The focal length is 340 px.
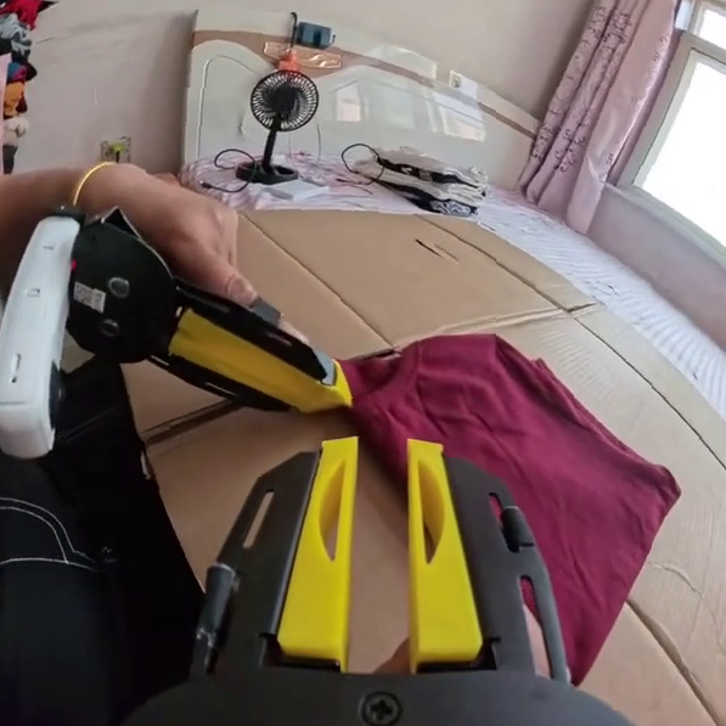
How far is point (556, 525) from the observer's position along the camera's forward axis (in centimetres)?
22.6

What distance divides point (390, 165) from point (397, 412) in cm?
115.6

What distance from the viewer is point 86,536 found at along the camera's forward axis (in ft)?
0.641

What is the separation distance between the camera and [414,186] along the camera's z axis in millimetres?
1114

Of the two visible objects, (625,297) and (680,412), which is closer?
(680,412)

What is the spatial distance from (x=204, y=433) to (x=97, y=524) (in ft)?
0.419

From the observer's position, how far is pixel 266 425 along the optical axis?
10.70 inches

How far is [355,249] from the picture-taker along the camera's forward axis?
0.610 meters

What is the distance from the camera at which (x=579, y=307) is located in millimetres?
725

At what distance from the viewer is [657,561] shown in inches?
9.01

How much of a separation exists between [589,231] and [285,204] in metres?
2.044

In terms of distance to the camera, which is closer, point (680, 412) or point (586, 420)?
point (586, 420)

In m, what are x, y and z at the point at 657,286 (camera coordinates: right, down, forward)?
(1.793, -0.594, 1.666)

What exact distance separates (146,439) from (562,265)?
4.248ft

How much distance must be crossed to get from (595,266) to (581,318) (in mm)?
894

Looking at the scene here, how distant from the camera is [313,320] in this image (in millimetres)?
398

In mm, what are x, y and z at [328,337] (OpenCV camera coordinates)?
(-37, -29, 379)

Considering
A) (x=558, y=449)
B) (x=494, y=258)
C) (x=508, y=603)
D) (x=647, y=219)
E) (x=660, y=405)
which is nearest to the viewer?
(x=508, y=603)

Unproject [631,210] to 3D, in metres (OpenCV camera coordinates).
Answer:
(1.635, -1.069, 1.695)

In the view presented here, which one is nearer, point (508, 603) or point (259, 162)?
point (508, 603)

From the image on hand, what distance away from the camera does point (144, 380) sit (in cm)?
27.9

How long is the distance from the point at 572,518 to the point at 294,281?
43.0cm

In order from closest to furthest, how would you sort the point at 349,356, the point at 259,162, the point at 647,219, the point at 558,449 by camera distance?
the point at 558,449
the point at 349,356
the point at 259,162
the point at 647,219
